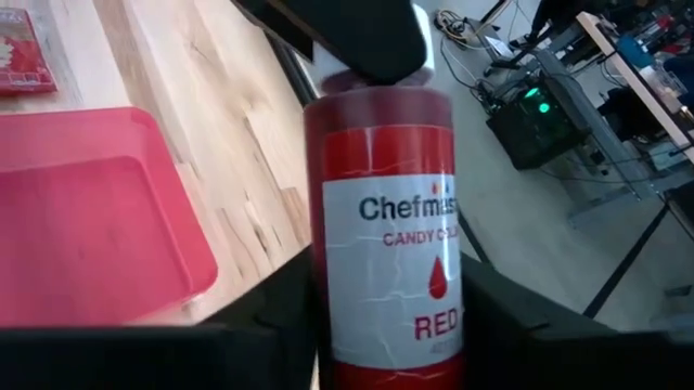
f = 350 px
### Is the red food-colouring bottle sitting left or right of the pink tray at x=106, y=260 in the photo?
[a] right
[b] left
[a] right

### Straight-line distance from the fingertips of the gripper to the white cap at x=336, y=77: at most 5.3 in?
[a] No
[b] Yes
[b] Yes

### Gripper should avoid the pink tray at x=106, y=260. Up or down in the image?
[a] down
[b] up
[b] up

### Is the pink tray at x=106, y=260 down or up from the red food-colouring bottle, going by the image?
[a] down
[b] up
[a] down

